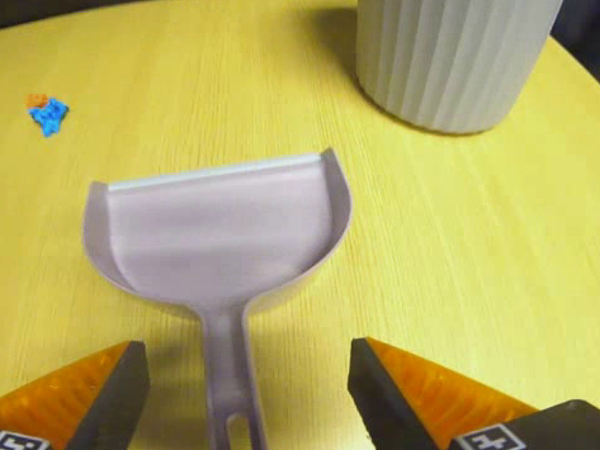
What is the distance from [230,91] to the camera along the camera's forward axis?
0.403 meters

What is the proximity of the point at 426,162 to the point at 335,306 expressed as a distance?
6.77 inches

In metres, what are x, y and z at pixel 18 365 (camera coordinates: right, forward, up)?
(-0.199, 0.229, -0.128)

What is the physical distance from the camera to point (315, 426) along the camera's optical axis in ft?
0.749

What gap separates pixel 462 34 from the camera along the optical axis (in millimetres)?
263

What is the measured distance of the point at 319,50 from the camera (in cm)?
45.2

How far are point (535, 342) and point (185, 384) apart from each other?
249 mm

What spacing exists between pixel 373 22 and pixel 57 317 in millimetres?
380

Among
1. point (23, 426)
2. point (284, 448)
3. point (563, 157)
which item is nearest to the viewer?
point (23, 426)

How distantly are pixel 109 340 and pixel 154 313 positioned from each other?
0.129 feet

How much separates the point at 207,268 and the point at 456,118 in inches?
10.26

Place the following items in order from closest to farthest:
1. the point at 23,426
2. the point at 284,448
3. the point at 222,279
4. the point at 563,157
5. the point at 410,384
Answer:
the point at 23,426 < the point at 410,384 < the point at 284,448 < the point at 222,279 < the point at 563,157

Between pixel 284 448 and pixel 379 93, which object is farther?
pixel 379 93

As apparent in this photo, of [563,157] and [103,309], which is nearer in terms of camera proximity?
[103,309]

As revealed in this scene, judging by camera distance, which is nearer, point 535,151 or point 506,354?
point 506,354

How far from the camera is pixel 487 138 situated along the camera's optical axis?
0.366 meters

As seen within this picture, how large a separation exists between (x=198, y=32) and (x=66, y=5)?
0.898ft

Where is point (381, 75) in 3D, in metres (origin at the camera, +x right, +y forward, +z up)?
(0.080, 0.349, 0.155)

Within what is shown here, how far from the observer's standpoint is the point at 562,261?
0.958ft

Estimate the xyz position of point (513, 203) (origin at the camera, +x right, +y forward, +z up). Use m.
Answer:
(0.190, 0.324, 0.015)

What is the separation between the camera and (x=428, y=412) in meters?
0.101

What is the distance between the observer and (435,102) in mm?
332

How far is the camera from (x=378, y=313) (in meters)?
0.273
